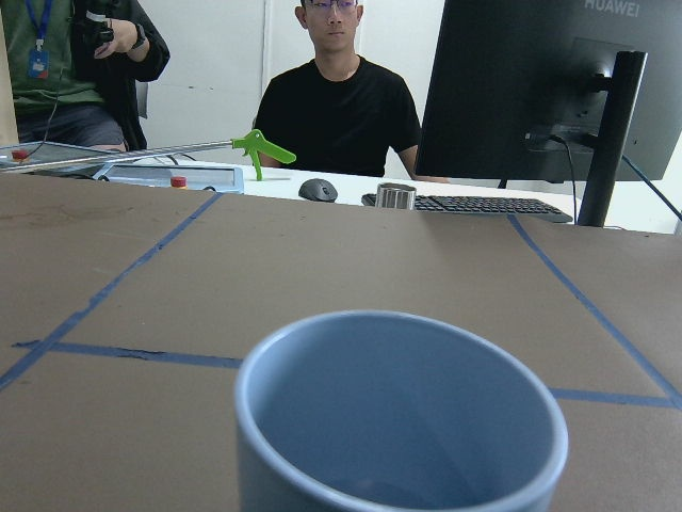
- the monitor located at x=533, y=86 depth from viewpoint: 28.5 inches
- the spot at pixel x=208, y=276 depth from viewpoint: 16.7 inches
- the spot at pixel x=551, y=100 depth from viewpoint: 29.2 inches
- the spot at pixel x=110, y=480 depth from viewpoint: 8.4 inches
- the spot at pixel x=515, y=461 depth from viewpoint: 5.1 inches
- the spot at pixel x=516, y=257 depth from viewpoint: 21.3 inches
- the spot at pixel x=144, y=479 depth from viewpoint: 8.5 inches
